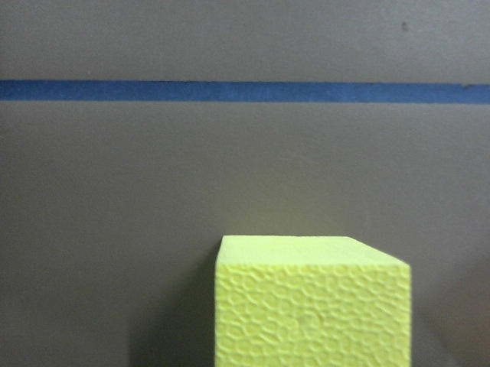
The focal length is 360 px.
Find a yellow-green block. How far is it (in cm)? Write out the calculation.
Pixel: (303, 301)
Edges: (215, 301), (409, 301)
Span in the image = 409 - 215 = 194 px
Physical span: about 6.0 cm
Distance = focal length * physical span / span in the image = 360 * 6.0 / 194 = 11.1 cm
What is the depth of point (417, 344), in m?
0.172
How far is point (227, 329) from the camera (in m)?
0.108
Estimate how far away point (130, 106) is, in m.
0.170
